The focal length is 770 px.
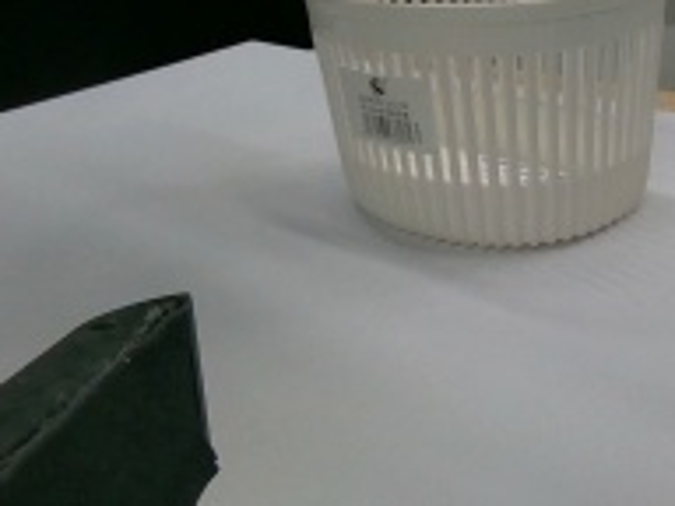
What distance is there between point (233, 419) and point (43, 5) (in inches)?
31.49

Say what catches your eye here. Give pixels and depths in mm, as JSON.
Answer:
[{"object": "basket", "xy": [493, 93], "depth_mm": 279}]

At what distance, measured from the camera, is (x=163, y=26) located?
105.6 cm

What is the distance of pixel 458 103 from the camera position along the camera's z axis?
28.3 centimetres

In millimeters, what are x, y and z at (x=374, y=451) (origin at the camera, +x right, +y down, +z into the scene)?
(11, 58, 222)

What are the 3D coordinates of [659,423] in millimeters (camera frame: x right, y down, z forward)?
(93, 50, 208)

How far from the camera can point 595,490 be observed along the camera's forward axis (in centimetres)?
19.2

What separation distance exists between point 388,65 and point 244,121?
0.788 ft

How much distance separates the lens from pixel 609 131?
0.292 metres

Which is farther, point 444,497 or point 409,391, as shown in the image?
point 409,391

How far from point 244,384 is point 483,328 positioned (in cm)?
8.3

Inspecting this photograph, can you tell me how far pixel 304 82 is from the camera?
23.12 inches

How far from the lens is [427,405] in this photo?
0.236 metres

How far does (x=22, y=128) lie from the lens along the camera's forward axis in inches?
22.43

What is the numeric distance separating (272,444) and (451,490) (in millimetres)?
58

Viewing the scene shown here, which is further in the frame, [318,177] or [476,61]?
[318,177]

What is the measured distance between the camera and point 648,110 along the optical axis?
30.3 cm

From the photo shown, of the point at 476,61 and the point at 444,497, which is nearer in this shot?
the point at 444,497
